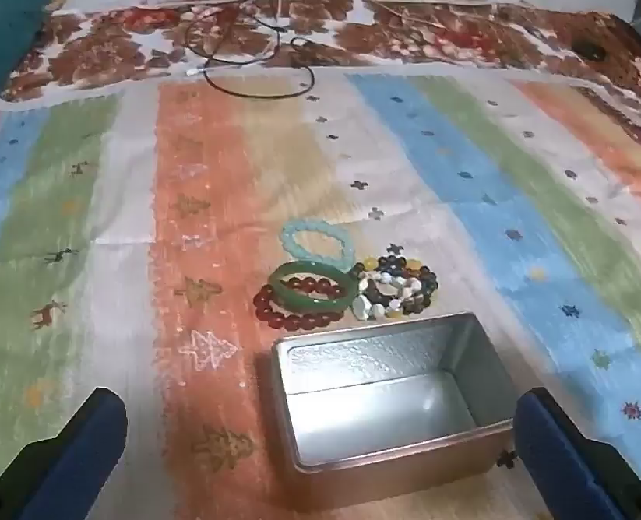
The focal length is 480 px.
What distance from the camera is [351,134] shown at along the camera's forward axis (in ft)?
2.061

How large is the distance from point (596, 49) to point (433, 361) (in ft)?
3.615

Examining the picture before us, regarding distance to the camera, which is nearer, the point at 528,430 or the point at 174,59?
the point at 528,430

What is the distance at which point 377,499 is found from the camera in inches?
10.74

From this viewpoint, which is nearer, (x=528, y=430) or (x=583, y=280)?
(x=528, y=430)

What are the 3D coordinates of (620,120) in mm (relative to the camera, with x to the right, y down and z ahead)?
(605, -282, 800)

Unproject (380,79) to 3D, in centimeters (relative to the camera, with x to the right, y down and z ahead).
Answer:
(10.4, -31.5, 78.8)

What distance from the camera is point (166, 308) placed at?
1.243 ft

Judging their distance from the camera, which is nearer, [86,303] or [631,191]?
[86,303]

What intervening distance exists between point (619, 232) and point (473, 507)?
0.413 m

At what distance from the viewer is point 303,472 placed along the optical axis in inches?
9.01

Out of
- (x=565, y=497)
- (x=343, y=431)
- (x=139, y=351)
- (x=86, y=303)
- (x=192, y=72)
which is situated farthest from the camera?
(x=192, y=72)

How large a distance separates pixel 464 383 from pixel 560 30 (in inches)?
44.44

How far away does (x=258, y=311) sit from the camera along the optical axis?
387 mm

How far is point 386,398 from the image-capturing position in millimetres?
330

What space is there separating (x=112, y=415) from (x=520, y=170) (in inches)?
23.94

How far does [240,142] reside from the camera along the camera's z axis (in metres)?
0.593

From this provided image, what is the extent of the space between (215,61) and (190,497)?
738 millimetres

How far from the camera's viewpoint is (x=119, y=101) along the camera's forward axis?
670mm

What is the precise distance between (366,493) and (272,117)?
20.60 inches

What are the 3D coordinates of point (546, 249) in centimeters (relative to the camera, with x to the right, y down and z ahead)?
(24.3, -1.1, 47.5)

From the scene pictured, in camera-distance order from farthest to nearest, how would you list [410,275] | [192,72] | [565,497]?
1. [192,72]
2. [410,275]
3. [565,497]

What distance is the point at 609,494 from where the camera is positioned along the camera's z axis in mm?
65
